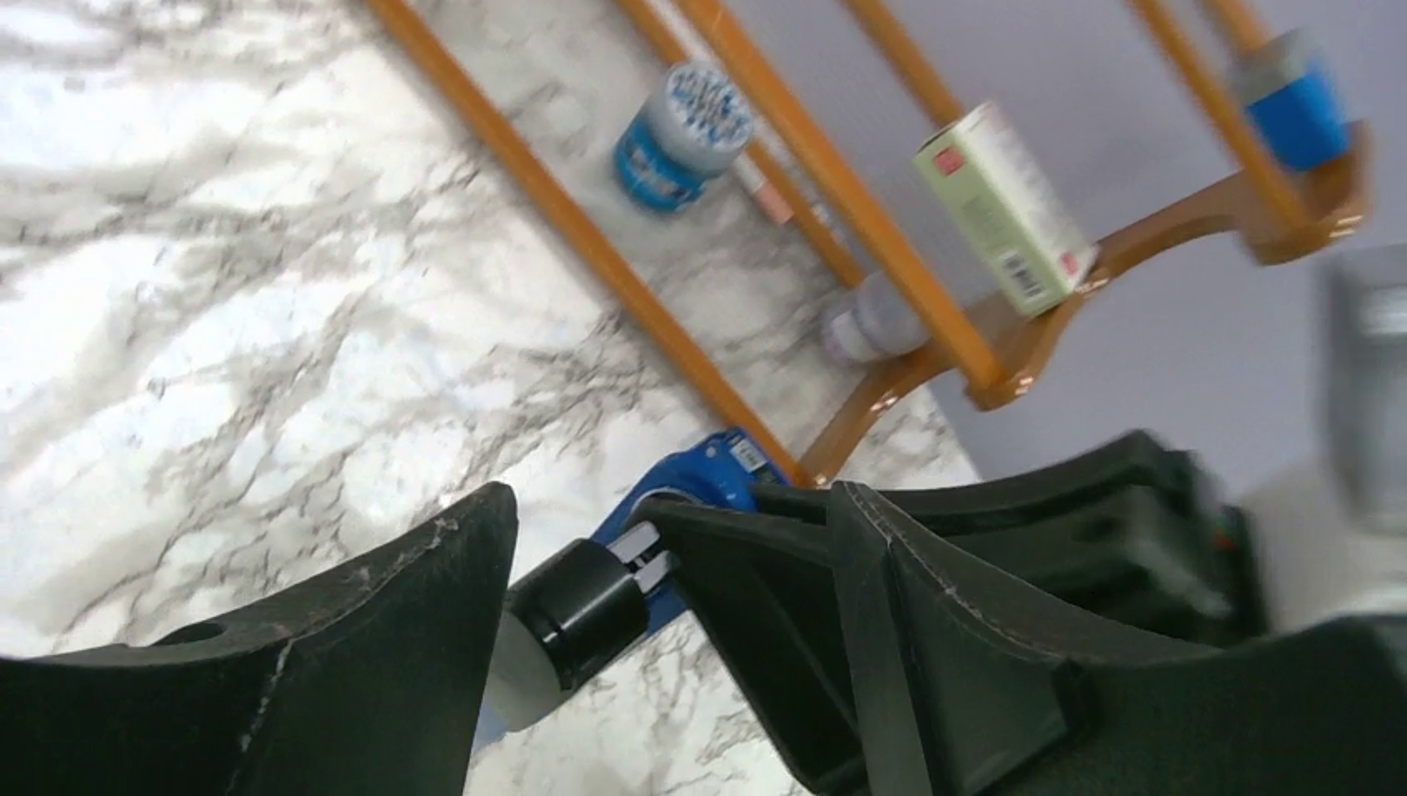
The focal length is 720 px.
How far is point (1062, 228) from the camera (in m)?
0.395
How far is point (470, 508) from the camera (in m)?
0.124
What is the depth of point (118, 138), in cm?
33.6
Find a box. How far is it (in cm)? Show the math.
Pixel: (979, 169)
Edge pixels: (949, 128), (1067, 294)
Apparent span = √((1067 − 949)² + (294 − 128)²) = 204 px
Physical span ≈ 10.9 cm
Depth = focal length × physical span / apparent span = 720 × 10.9 / 204 = 38.5 cm
